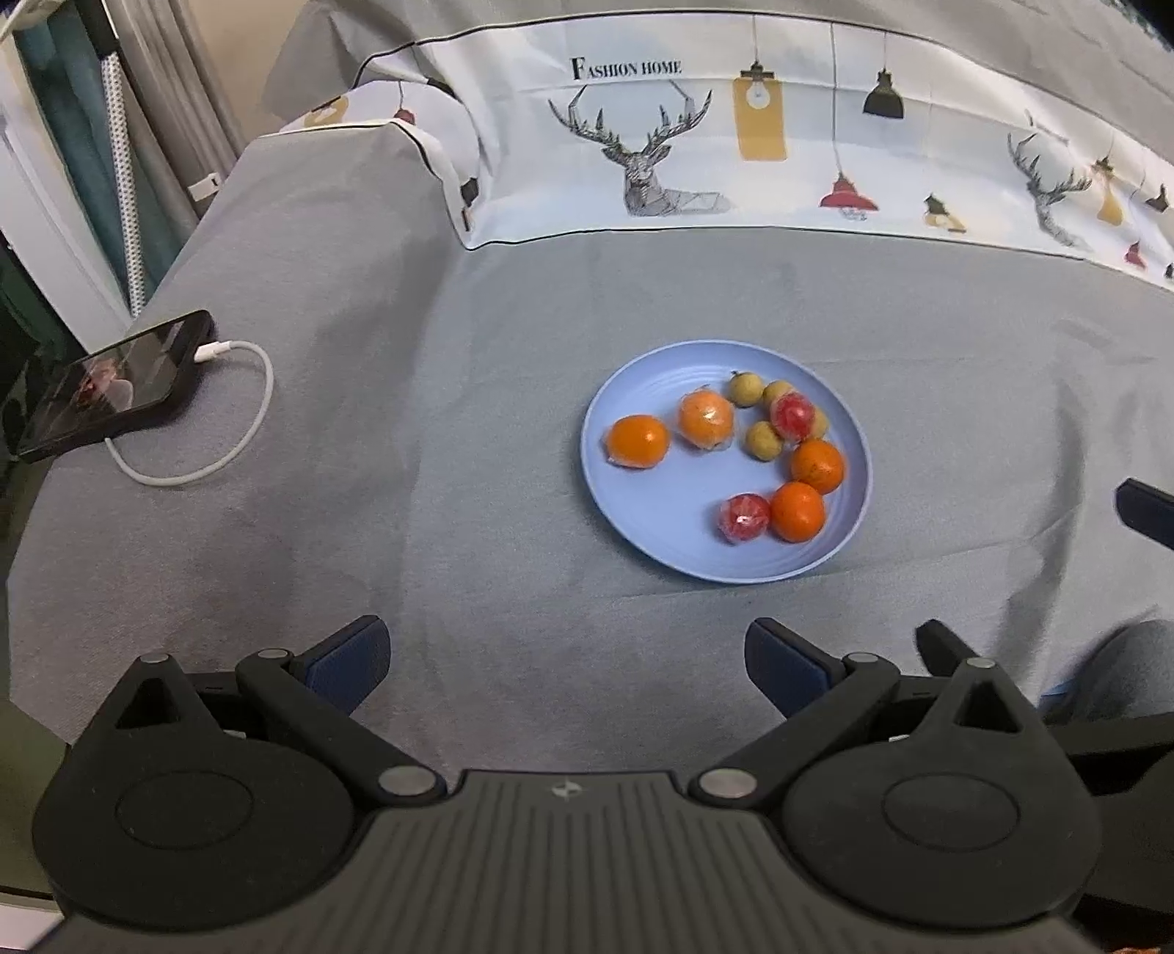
| the red fruit at (743, 514) real width | 1.3 in. |
